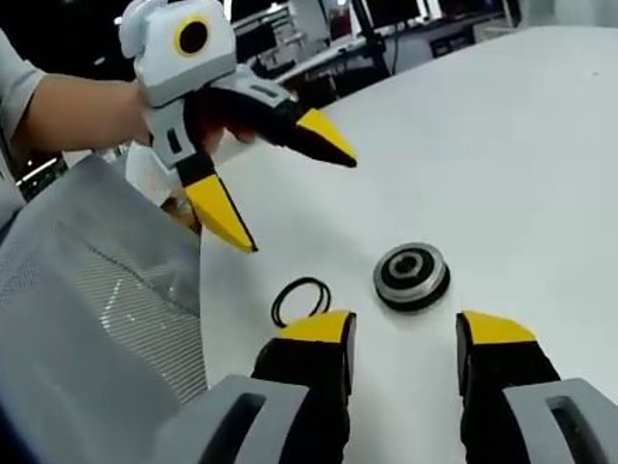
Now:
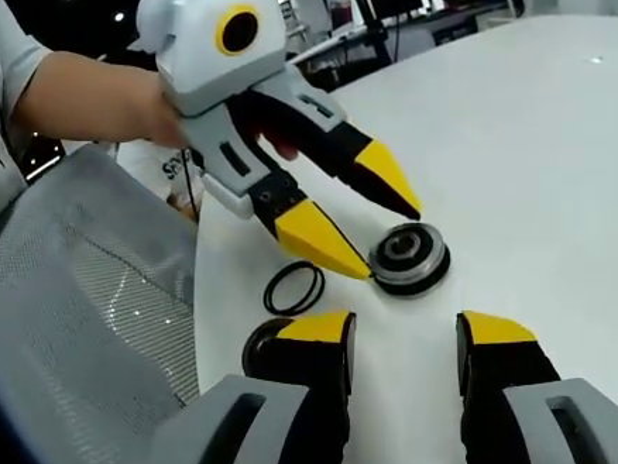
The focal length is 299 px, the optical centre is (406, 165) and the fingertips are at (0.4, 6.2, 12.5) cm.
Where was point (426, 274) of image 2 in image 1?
[428, 292]
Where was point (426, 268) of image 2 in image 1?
[428, 287]
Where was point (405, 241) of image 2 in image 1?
[408, 261]
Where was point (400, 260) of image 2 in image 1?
[403, 278]
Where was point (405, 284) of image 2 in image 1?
[408, 301]
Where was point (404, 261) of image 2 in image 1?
[407, 280]
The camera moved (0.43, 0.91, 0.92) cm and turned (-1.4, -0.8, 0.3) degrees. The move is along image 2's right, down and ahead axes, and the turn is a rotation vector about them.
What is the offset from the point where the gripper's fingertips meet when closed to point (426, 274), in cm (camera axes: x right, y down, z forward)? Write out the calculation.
Match in image 1: (428, 292)
Lens distortion: small
Without the rotation = (428, 292) rotated by (1.4, 0.8, -0.3) degrees = (433, 283)
Shift in y = 283 - 274 = 9 px, too small to triangulate
Estimated depth ≈ 14.1 cm
Right of the camera ≈ 1.0 cm
Down from the camera ≈ 5.4 cm
Offset = (right, down, depth) - fingertips = (1.0, 5.4, 14.1) - (0.4, 6.2, 12.5) = (0.6, -0.8, 1.6) cm
Would closing now pinch that exact spot? no
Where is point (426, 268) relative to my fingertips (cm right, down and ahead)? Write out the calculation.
Match in image 1: (428, 287)
Lens distortion: too large to triangulate
Estimated depth ≈ 14.1 cm
Right of the camera ≈ 1.0 cm
Down from the camera ≈ 5.1 cm
Offset = (right, down, depth) - fingertips = (1.0, 5.1, 14.1) - (0.4, 6.2, 12.5) = (0.6, -1.1, 1.6) cm
Would closing now pinch that exact spot? no
